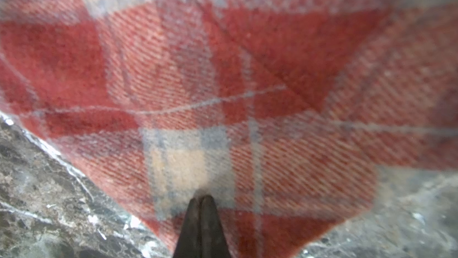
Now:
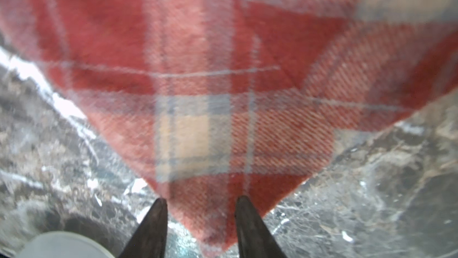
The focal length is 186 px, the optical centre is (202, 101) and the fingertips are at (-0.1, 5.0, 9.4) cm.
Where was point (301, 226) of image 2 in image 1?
out of view
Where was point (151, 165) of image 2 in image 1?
[149, 204]
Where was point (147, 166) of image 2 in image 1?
[144, 206]
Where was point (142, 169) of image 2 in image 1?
[139, 211]
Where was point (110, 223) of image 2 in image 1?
[117, 256]
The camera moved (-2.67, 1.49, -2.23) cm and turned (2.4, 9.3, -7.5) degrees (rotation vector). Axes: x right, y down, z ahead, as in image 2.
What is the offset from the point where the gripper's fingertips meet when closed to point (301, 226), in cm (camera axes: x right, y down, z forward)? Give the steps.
Same point in image 1: out of view, so can't triangulate
Estimated depth ≈ 13.0 cm
Right of the camera ≈ 6.9 cm
Down from the camera ≈ 8.2 cm
From the fingertips = (right, down, depth) − fingertips = (6.9, 8.2, 13.0) − (-0.1, 5.0, 9.4) = (7.0, 3.2, 3.6) cm
Between the fingers? no
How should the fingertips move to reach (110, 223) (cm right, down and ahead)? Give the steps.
Same point in image 1: (117, 256)
Lens distortion: small
Corrected for the turn = (117, 256) rotated by (-2.4, -9.3, 7.5) degrees = (49, 271)
Parallax in x = 49 − 110 = -61 px
Pixels from centre = 49 − 202 = -153 px
Depth = (focal length × move right − pixels from centre × move ahead) ÷ parallax = (186 × (-2.67) − (-153) × (-2.23)) ÷ (-61) = (-496.62 − 341.19) ÷ (-61) = -837.81 ÷ (-61) = 13.7 cm
Right of the camera ≈ -6.8 cm
Down from the camera ≈ 8.4 cm
From the fingertips = (right, down, depth) − fingertips = (-6.8, 8.4, 13.7) − (-0.1, 5.0, 9.4) = (-6.7, 3.4, 4.3) cm
Between the fingers? no
